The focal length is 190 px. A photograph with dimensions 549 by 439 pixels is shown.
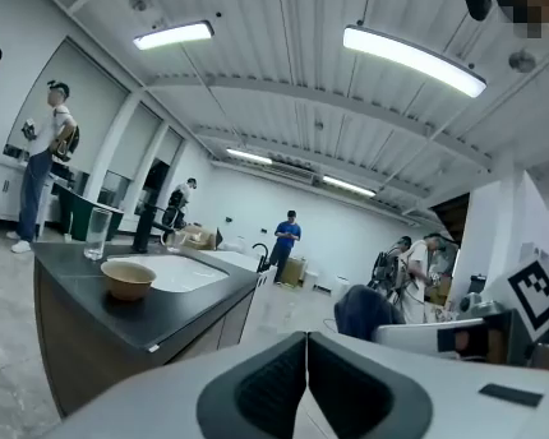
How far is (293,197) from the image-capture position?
4883mm

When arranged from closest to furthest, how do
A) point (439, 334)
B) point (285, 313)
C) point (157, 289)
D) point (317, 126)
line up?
point (439, 334), point (157, 289), point (285, 313), point (317, 126)

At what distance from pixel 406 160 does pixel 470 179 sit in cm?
109.6

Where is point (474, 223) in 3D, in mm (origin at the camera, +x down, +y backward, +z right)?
(-13, -1996, 2945)

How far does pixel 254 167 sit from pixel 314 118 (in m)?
2.48

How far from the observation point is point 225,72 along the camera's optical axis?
8.139 ft

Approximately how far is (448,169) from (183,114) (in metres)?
5.41

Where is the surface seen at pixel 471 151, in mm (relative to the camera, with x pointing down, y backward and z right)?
(-1003, -1750, 2562)

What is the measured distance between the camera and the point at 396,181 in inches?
139.17

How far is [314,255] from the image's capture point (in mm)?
4605

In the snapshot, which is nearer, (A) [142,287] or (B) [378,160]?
(A) [142,287]

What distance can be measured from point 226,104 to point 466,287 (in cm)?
490.0

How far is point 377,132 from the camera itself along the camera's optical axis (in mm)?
2554

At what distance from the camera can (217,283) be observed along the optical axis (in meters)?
0.65

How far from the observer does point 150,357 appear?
0.23 metres

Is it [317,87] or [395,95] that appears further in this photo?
[317,87]

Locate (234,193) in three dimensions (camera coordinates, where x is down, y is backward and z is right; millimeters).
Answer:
(-702, -5160, -1072)

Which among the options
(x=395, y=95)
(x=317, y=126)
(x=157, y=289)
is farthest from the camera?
(x=317, y=126)

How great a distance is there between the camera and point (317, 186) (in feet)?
15.66

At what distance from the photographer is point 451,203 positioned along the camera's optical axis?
287.6 cm

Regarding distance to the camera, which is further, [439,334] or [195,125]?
[195,125]

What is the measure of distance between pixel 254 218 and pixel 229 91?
299.4 centimetres

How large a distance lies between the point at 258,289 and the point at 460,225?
4.32m
